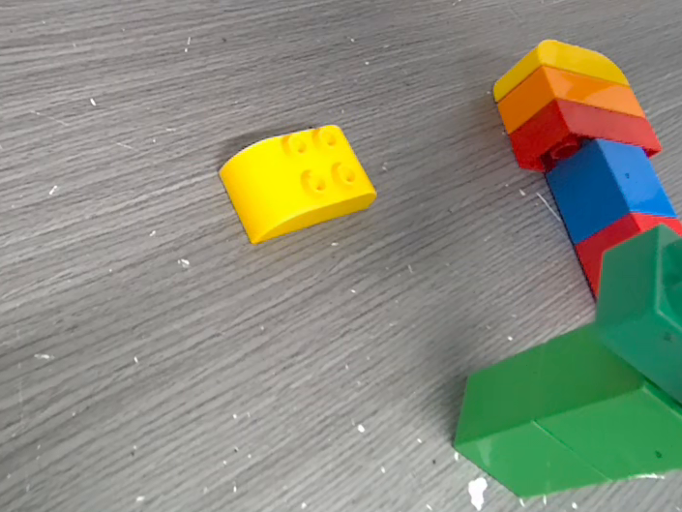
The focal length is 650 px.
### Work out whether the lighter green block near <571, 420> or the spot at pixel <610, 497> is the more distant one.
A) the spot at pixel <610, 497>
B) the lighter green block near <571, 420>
A) the spot at pixel <610, 497>

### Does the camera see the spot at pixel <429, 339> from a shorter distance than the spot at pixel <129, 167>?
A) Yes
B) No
B) No

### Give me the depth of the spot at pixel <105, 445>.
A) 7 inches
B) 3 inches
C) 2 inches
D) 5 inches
A) 7 inches

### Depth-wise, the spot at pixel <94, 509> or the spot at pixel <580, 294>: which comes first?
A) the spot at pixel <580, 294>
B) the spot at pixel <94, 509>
B) the spot at pixel <94, 509>

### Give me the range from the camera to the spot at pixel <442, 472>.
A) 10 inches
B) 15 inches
A) 10 inches

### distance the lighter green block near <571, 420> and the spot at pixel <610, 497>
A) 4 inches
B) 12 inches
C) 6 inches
A) 4 inches

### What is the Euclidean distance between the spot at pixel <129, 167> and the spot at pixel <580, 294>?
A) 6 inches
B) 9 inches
B) 9 inches

